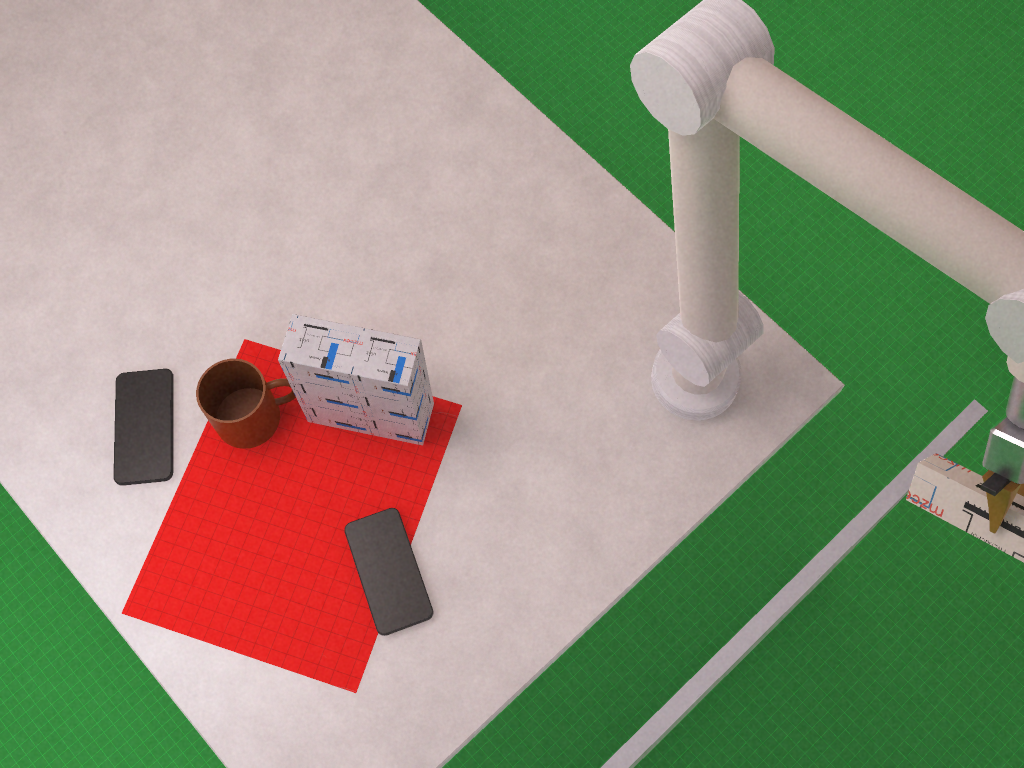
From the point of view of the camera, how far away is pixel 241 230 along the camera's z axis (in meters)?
1.733

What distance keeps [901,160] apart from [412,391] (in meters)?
0.628

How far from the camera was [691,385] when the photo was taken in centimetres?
157.0

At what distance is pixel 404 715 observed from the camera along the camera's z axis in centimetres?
147.8

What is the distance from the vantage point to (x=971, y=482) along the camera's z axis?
1251mm

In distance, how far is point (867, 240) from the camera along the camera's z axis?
8.041ft

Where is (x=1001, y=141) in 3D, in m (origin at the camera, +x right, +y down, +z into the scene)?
(1.016, -0.503, 2.534)

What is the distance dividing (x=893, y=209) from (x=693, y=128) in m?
0.190

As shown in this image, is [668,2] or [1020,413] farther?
[668,2]

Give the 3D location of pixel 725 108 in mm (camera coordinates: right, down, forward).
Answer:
(190, -246, 1089)

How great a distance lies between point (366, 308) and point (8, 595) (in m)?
1.004

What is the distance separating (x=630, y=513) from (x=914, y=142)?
1.360 metres

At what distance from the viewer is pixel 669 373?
1.603 metres

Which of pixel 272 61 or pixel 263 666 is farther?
pixel 272 61

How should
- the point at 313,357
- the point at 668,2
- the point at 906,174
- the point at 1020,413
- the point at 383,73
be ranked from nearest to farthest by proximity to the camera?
1. the point at 906,174
2. the point at 1020,413
3. the point at 313,357
4. the point at 383,73
5. the point at 668,2

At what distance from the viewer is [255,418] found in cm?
153.7

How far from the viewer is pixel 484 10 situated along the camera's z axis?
2.678 meters
